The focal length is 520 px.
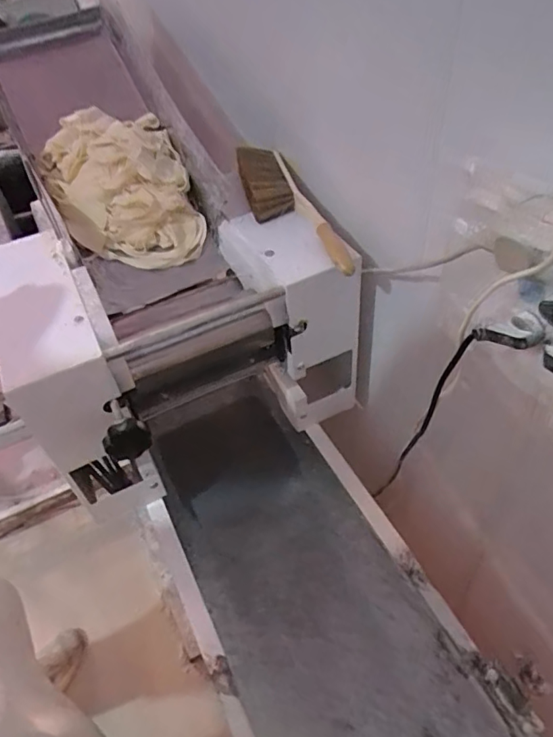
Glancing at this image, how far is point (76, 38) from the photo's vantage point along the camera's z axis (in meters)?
1.115

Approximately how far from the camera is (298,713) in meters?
0.766

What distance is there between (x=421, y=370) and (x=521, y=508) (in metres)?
0.249

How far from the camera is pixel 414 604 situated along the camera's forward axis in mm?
826

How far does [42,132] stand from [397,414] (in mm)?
819

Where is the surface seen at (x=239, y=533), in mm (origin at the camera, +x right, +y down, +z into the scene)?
(-67, 300, 950)

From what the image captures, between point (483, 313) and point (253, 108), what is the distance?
2.080 ft

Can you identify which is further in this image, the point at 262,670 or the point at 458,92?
the point at 262,670

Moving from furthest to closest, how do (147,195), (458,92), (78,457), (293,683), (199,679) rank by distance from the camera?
(199,679), (147,195), (293,683), (78,457), (458,92)

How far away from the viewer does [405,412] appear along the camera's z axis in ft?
3.012

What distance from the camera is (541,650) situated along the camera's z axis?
2.680ft

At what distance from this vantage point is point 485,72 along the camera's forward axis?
1.612ft

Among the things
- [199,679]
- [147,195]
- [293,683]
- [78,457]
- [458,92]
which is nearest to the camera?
[458,92]

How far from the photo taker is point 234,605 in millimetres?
864

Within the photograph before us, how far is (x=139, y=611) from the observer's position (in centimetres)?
144.1

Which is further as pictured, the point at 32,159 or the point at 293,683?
the point at 32,159

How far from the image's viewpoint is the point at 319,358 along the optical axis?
0.900 metres

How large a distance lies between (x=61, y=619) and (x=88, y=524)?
0.267 m

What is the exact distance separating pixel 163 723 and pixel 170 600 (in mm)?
281

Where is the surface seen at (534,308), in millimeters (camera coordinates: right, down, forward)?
(252, -58, 509)

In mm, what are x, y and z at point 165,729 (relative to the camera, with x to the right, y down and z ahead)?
(-261, 850, 1229)

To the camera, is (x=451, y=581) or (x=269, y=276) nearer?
(x=269, y=276)

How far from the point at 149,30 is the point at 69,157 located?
1.820 feet
